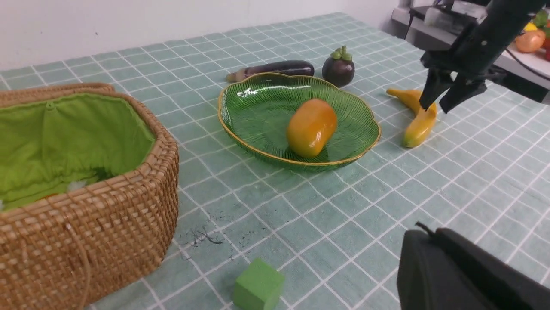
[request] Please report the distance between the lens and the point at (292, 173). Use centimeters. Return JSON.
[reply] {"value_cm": 53.5}
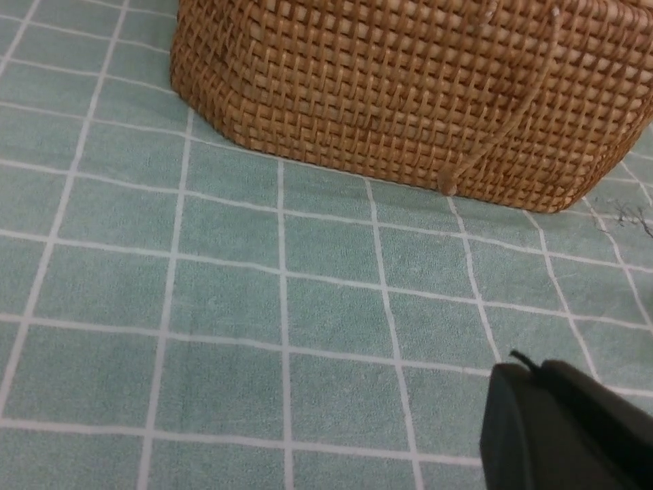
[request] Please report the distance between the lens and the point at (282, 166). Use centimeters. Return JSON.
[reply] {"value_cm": 34.1}
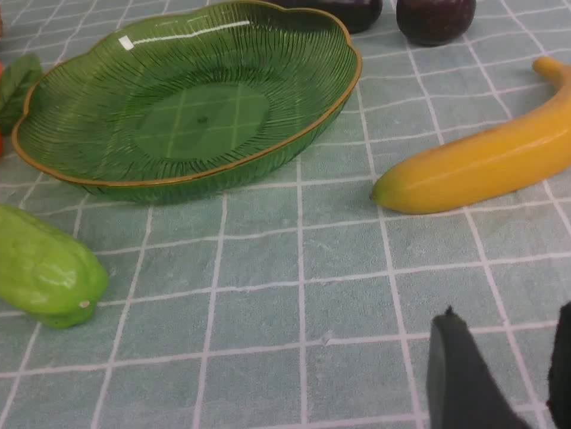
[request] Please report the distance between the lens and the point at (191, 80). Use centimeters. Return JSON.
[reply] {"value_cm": 47.3}
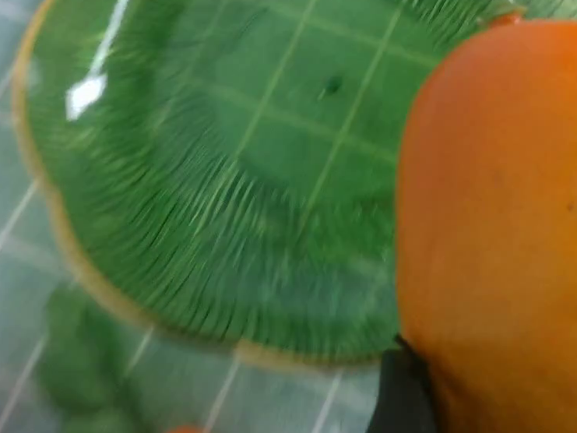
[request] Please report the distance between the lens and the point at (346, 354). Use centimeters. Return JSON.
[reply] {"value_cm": 24.4}
